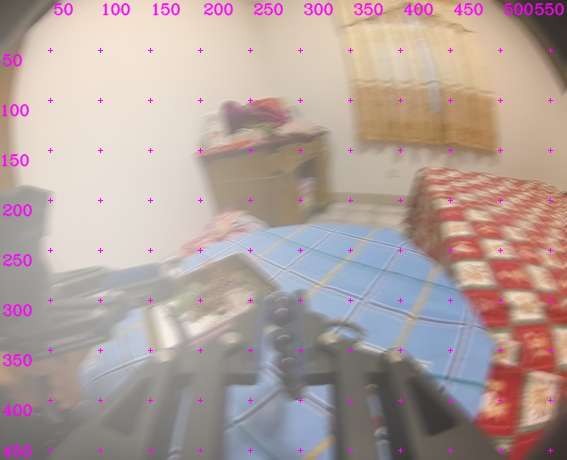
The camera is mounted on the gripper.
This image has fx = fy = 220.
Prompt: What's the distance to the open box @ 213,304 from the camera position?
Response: About 0.327 meters

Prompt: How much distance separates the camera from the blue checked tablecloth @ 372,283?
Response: About 0.312 meters

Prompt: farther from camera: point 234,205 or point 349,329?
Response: Point 234,205

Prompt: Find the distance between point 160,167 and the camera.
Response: About 1.148 meters

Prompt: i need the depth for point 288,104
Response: About 1.954 meters

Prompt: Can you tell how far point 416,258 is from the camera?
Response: About 0.331 meters

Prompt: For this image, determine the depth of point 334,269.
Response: About 0.368 meters

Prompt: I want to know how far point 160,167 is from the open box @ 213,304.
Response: About 1.166 meters

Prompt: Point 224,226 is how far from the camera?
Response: About 1.292 meters

